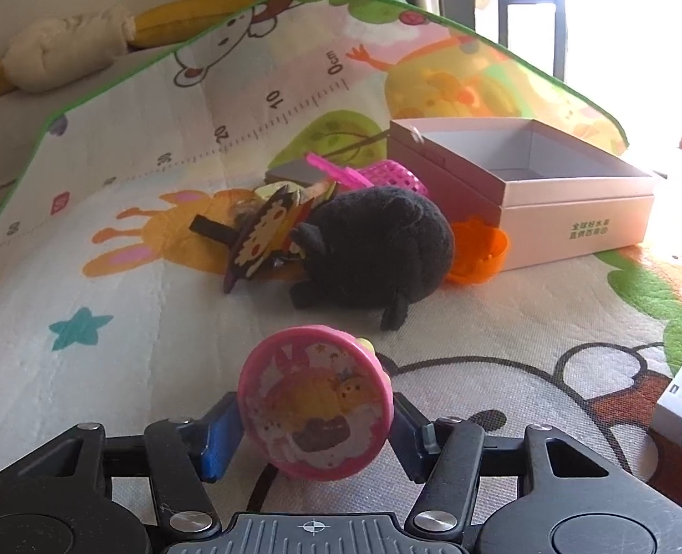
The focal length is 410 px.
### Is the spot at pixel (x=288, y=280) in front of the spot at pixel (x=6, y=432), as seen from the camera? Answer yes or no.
No.

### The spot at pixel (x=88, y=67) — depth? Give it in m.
0.858 m.

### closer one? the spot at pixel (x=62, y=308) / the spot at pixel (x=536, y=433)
The spot at pixel (x=536, y=433).

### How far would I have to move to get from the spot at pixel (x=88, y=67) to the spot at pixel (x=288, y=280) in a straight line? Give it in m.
1.029 m.

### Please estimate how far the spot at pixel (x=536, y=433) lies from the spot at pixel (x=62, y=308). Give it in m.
0.294 m.

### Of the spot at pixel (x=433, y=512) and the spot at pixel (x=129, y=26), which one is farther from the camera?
The spot at pixel (x=129, y=26).

